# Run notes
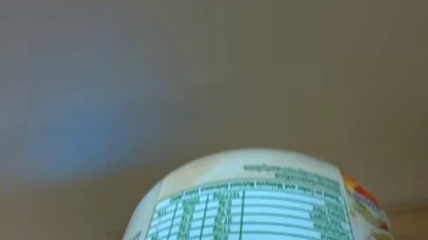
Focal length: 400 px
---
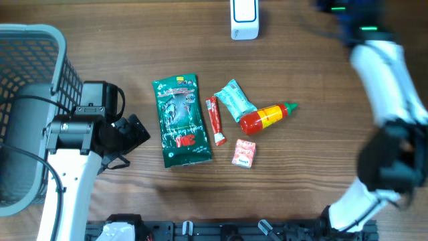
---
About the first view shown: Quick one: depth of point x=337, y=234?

6.9cm

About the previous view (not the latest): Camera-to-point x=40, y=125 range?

29.3cm

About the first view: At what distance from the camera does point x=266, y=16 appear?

22.3cm

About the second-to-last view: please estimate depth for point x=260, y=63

24.7cm

